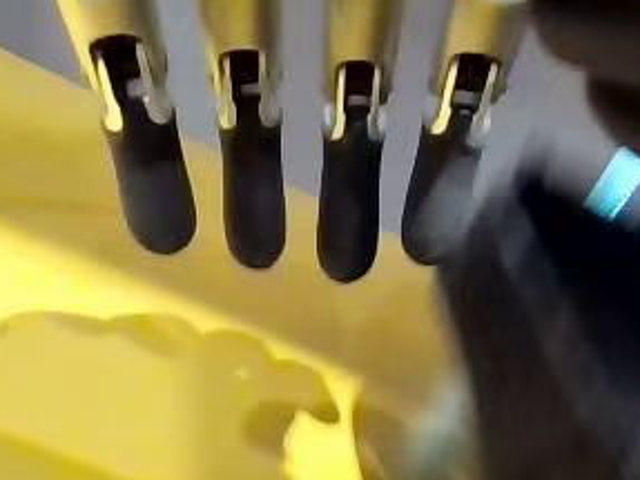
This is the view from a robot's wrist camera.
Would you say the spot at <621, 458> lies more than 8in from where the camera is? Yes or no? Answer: No
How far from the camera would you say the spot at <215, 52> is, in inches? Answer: 4.5in
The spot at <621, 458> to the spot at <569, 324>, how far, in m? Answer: 0.023m
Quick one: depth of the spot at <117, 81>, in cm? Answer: 10.5cm
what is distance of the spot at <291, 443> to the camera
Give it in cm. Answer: 14.1cm
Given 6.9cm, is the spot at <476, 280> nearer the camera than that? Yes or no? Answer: No
